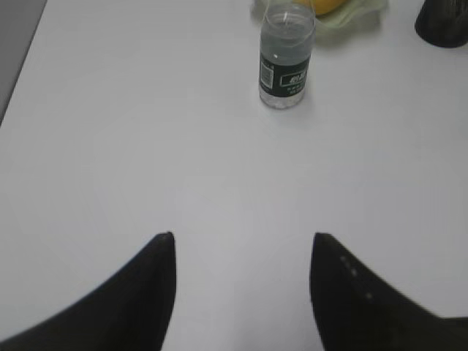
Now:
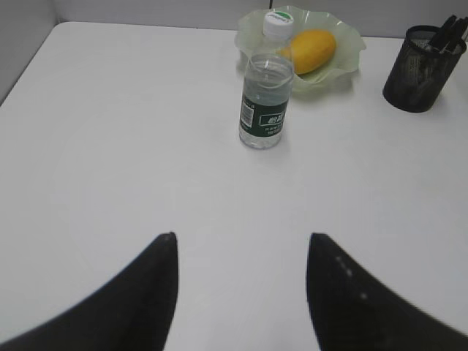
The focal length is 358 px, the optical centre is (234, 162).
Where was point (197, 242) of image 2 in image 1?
[226, 215]
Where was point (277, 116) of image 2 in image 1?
[299, 74]
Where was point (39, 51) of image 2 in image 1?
[40, 18]
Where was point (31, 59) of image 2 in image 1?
[33, 29]
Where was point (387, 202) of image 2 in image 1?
[422, 155]
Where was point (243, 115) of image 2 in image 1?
[262, 75]
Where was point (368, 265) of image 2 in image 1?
[402, 226]
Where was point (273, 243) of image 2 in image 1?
[302, 210]
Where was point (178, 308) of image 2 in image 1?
[216, 283]
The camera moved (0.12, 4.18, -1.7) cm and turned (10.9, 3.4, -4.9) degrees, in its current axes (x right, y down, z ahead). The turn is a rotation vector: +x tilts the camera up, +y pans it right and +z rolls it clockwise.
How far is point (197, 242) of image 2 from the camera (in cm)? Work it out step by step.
Match in image 1: (226, 215)
Lens distortion: small
With the camera's turn undone = (226, 215) rotated by (-10.9, -3.4, 4.9) degrees = (196, 286)
Shift in y = 286 - 242 = 44 px
Pixels from centre = 286 - 162 = 124 px
Depth = (focal length · move down - pixels from centre · move ahead) / shift = (358 · 4.18 - 124 · (-1.7)) / 44 = (1496.44 - (-210.8)) / 44 = 1707.24 / 44 = 38.8 cm
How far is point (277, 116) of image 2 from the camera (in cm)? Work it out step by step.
Match in image 1: (299, 74)
Lens distortion: small
With the camera's turn undone = (299, 74) rotated by (-10.9, -3.4, 4.9) degrees = (280, 149)
Shift in y = 149 - 116 = 33 px
Pixels from centre = 149 - 162 = -13 px
Depth = (focal length · move down - pixels from centre · move ahead) / shift = (358 · 4.18 - (-13) · (-1.7)) / 33 = (1496.44 - 22.1) / 33 = 1474.34 / 33 = 44.7 cm
